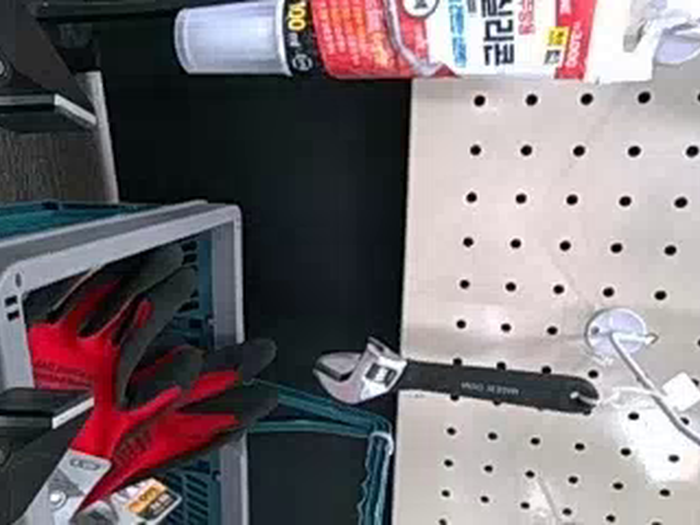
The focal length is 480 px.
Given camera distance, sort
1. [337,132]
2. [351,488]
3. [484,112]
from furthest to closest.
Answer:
[351,488], [337,132], [484,112]

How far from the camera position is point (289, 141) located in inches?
14.68

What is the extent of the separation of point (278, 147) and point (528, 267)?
0.205 metres

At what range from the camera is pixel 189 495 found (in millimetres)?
412

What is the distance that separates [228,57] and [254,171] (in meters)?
0.166

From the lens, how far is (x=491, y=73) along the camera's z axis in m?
0.217

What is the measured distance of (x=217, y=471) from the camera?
1.315 ft

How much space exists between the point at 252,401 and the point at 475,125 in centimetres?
24.0

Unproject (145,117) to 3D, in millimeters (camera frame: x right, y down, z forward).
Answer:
(-175, -125, 389)

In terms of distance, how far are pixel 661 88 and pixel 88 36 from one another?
1.316 ft

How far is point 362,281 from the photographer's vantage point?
39.4cm

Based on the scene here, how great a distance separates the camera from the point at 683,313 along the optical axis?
309 mm

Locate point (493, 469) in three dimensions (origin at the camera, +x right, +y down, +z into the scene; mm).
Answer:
(106, 155, 364)

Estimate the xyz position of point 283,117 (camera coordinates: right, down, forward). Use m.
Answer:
(-0.053, -0.114, 0.368)

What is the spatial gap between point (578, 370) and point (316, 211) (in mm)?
220

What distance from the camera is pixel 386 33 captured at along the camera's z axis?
211mm

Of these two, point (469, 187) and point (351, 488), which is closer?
point (469, 187)

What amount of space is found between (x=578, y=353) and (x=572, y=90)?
0.545 ft

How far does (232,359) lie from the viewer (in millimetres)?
382

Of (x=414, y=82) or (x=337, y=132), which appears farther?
(x=337, y=132)

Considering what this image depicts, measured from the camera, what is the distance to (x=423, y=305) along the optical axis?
331 millimetres

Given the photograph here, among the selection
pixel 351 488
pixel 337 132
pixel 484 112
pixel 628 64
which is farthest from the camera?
pixel 351 488
